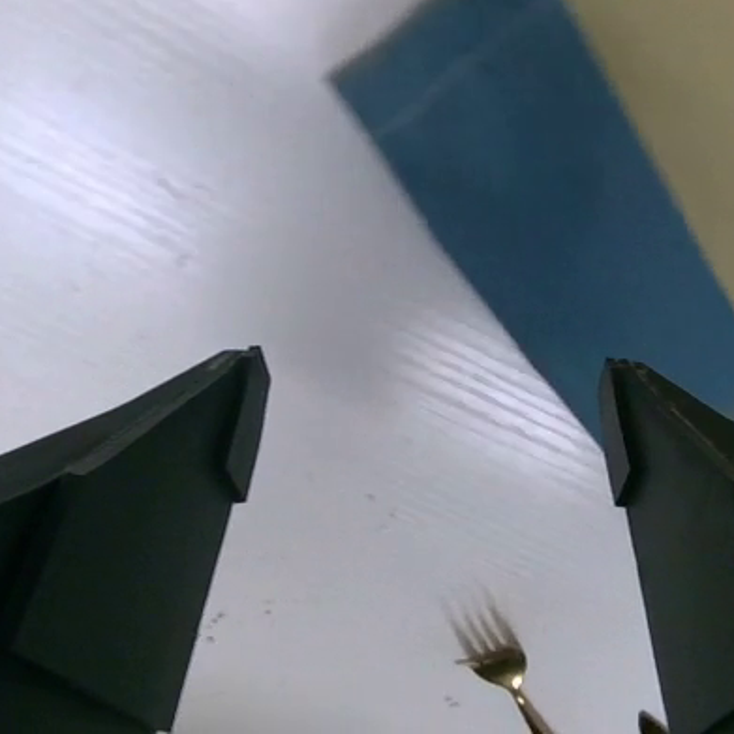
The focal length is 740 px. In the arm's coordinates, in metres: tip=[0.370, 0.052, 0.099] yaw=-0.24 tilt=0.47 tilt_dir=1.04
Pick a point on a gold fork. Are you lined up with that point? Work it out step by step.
Gold fork: at (492, 650)
Going straight down, the gripper lands at: (401, 228)
Offset right in the picture ≈ 0.033 m
Offset up in the picture ≈ -0.202 m
Picture right, in the arm's axes = (cos(yaw), sin(yaw)) = (cos(-0.24), sin(-0.24)) = (0.971, -0.238)
Picture up, in the arm's axes = (-sin(yaw), cos(yaw)) = (0.238, 0.971)
Move = offset right × picture right + offset up × picture up = 0.033 × (0.971, -0.238) + (-0.202) × (0.238, 0.971) = (-0.016, -0.204) m
New position = tip + move = (0.370, 0.052) + (-0.016, -0.204) = (0.354, -0.152) m
Distance to move = √((-0.016)² + (-0.204)²) = 0.205 m
Lined up (within 0.02 m)? 0.205 ≥ 0.02, so no
